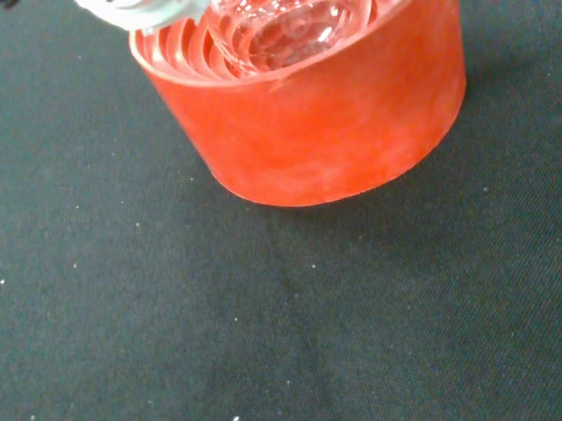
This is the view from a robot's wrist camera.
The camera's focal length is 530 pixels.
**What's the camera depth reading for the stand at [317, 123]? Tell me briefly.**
Depth: 139mm.

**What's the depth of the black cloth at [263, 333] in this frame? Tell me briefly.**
Estimated at 145mm.

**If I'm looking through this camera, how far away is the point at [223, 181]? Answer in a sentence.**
Its depth is about 178mm.

